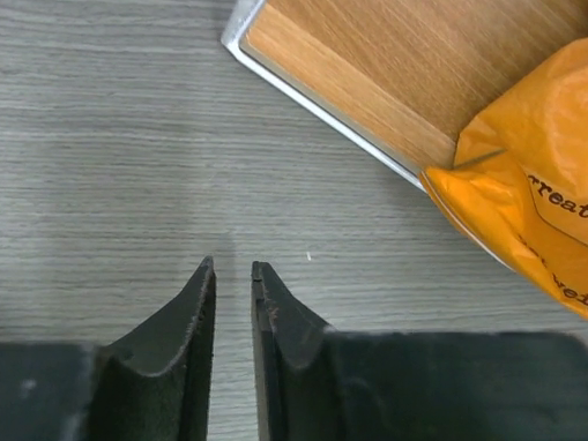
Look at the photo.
Say whether the orange Honey Dijon bag at pixel 529,186 is left of the gripper. (yes/no) -> no
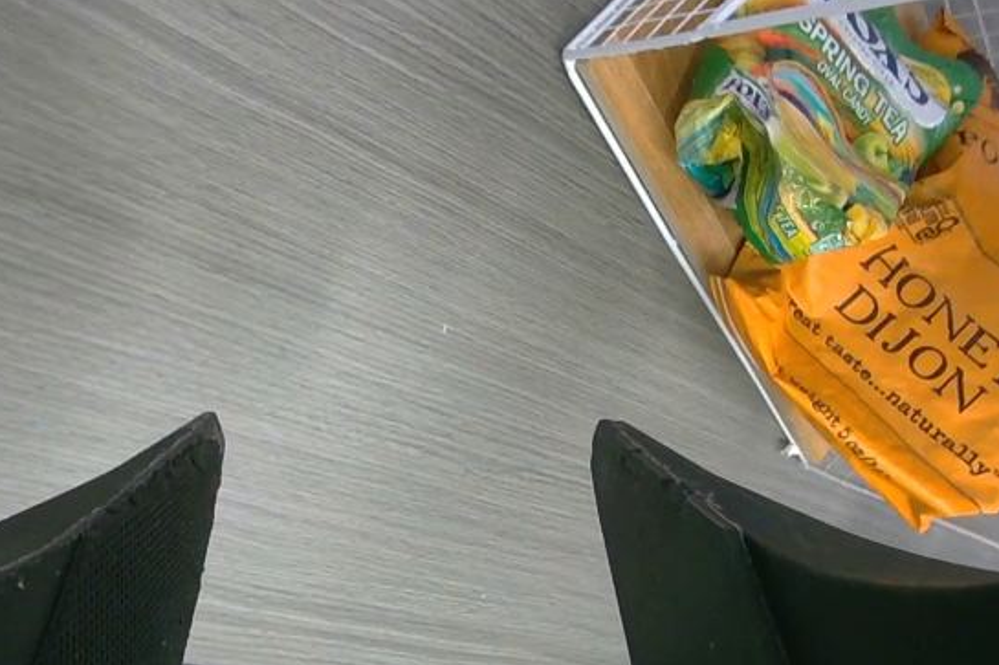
Say whether the orange Honey Dijon bag at pixel 888,334 is left of the gripper. (yes/no) -> no
